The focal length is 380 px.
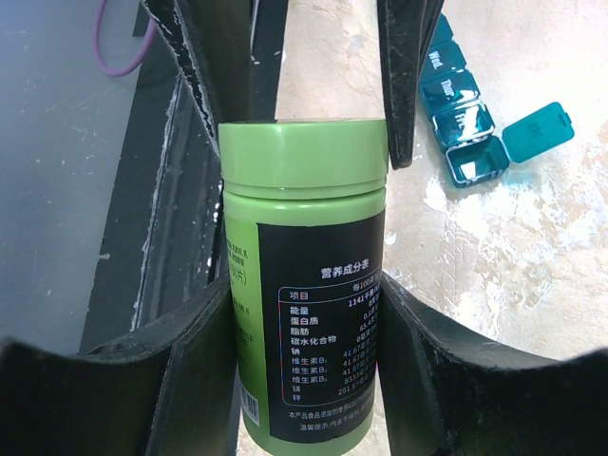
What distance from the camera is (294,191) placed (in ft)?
0.30

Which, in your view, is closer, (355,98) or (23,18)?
(355,98)

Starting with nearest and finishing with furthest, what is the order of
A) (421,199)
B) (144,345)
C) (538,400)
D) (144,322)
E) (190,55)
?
(538,400)
(144,345)
(190,55)
(421,199)
(144,322)

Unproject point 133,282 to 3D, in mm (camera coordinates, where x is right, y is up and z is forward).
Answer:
(-155, -43, 324)

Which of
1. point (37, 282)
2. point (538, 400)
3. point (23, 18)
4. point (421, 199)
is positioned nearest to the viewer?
point (538, 400)

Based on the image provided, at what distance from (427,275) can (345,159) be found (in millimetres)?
207

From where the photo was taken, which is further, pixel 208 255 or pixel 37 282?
pixel 37 282

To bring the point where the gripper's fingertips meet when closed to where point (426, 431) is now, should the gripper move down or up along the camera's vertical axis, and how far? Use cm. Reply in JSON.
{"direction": "down", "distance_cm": 2.4}

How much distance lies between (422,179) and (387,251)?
64mm

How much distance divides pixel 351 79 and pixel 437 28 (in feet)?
0.26

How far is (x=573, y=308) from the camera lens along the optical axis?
0.821ft

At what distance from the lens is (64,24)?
419 millimetres

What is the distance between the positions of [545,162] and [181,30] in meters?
0.27

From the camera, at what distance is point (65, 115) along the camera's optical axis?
1.268 ft

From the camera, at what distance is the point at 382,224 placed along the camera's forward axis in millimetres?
109

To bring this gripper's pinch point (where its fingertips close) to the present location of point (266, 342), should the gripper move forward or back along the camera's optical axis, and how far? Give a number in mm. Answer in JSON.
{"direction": "back", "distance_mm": 41}

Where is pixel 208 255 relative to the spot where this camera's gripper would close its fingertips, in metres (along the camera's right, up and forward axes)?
(-0.086, 0.000, 0.169)

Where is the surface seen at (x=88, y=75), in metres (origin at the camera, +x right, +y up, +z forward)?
(-0.237, 0.168, 0.393)

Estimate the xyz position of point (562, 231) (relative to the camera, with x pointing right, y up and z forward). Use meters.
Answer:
(0.178, 0.002, 0.262)

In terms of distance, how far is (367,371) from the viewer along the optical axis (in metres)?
0.12

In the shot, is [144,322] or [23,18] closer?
[144,322]

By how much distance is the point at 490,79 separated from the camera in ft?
0.98

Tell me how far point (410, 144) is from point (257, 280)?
0.189ft

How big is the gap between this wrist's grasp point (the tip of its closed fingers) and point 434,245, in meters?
0.16

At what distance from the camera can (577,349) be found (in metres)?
0.24

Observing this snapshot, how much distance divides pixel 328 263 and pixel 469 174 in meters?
0.21

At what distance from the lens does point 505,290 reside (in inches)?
10.33
